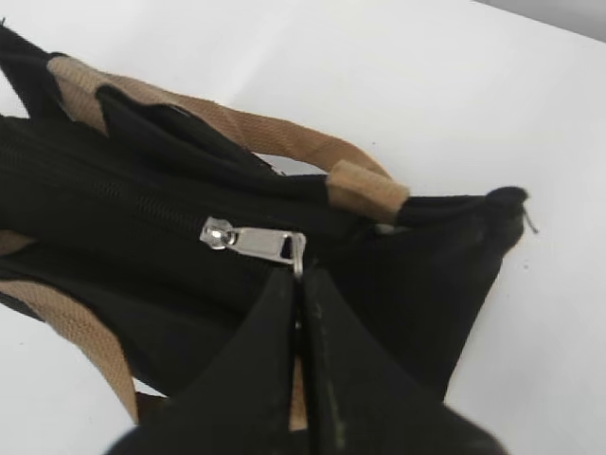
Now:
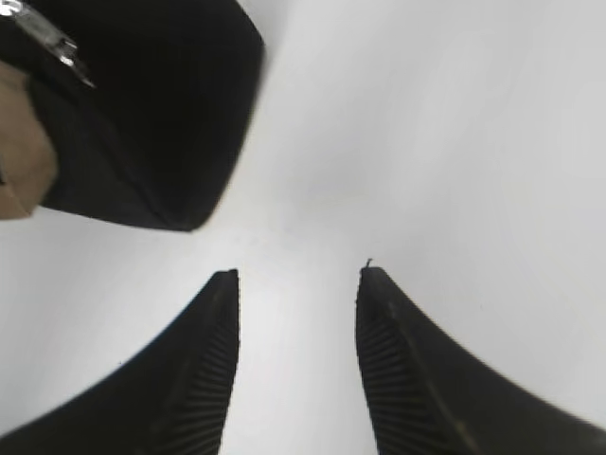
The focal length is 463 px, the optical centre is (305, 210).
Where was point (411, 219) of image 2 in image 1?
out of view
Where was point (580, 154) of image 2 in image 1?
out of view
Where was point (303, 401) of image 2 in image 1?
out of view
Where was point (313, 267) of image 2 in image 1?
out of view
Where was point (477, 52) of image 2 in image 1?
out of view
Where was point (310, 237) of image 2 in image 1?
out of view
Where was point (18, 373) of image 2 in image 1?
out of view
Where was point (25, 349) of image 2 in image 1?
out of view
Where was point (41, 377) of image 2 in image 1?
out of view
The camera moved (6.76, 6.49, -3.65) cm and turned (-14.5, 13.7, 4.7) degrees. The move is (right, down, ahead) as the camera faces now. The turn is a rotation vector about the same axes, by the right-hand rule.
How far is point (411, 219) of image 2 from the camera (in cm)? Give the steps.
Same point in image 1: out of view, so can't triangulate
Estimated depth ≈ 35.5 cm
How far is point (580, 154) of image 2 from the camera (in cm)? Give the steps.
Same point in image 1: out of view, so can't triangulate
Estimated depth ≈ 35.7 cm
